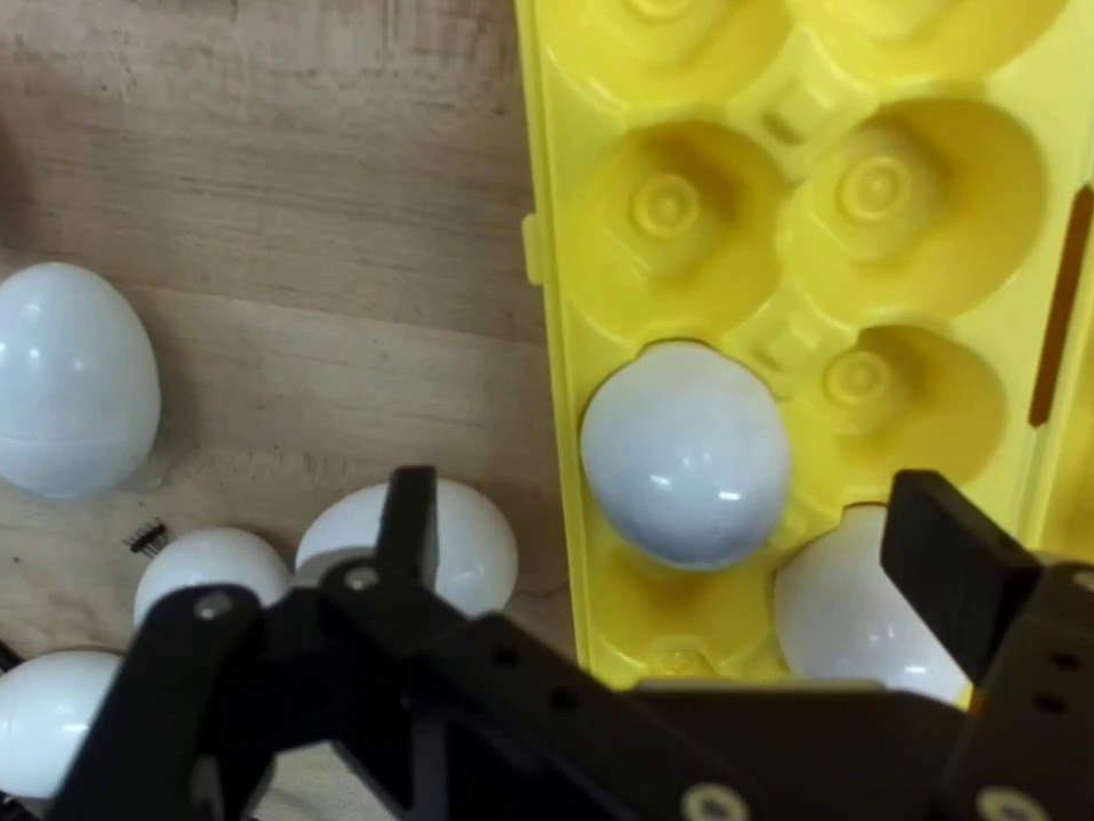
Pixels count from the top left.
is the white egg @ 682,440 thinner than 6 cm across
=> Yes.
